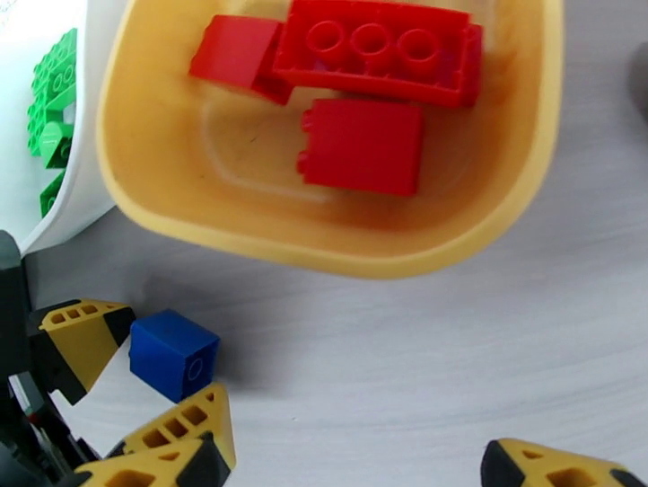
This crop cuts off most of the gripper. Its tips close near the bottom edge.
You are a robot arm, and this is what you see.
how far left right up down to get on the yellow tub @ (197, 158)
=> 0.076 m to the left, 0.061 m up
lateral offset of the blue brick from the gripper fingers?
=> 0.089 m to the left
